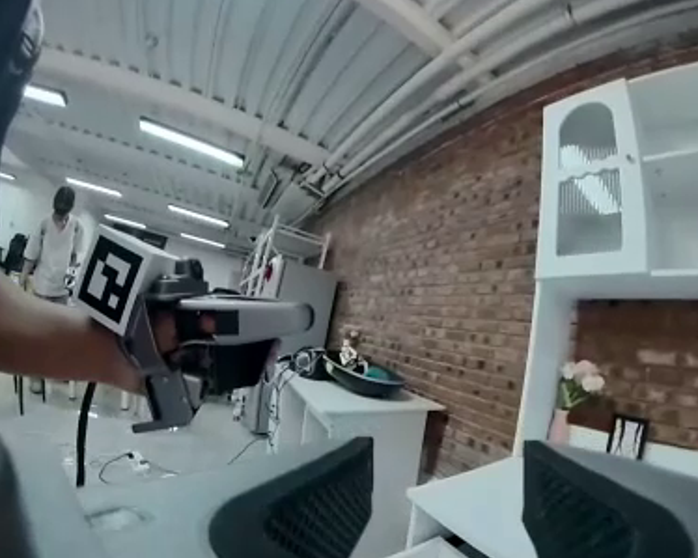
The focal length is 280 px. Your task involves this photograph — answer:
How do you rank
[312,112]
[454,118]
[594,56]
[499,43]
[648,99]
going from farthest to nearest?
[312,112] → [454,118] → [499,43] → [594,56] → [648,99]

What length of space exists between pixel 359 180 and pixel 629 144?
292.5 centimetres

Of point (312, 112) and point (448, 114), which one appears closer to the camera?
point (448, 114)

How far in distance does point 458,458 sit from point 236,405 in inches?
87.37

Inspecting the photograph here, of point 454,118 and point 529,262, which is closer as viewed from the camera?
point 529,262

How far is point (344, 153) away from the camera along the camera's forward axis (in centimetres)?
262.8

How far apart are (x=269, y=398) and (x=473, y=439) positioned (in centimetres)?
184.2

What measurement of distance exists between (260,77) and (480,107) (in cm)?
208.3

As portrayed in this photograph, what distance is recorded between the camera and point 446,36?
58.73 inches

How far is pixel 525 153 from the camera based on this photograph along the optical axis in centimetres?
122.5

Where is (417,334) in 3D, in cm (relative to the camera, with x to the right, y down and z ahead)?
(39.8, 33.8, 164.2)

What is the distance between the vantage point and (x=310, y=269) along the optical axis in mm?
2758

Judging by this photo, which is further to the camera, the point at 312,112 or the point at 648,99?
the point at 312,112

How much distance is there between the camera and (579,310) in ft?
2.600

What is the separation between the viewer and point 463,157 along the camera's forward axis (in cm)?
169.6

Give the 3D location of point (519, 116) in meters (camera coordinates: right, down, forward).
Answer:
(0.926, -0.990, 1.329)

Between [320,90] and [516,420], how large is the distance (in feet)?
9.870

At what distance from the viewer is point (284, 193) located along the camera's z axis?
4.224 m

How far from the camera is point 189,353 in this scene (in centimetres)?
26.0

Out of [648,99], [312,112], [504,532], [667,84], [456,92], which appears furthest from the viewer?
[312,112]

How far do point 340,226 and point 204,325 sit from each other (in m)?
3.257

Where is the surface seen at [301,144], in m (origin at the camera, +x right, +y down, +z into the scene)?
(-0.607, -1.550, 3.278)

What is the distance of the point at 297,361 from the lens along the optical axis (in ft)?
5.484
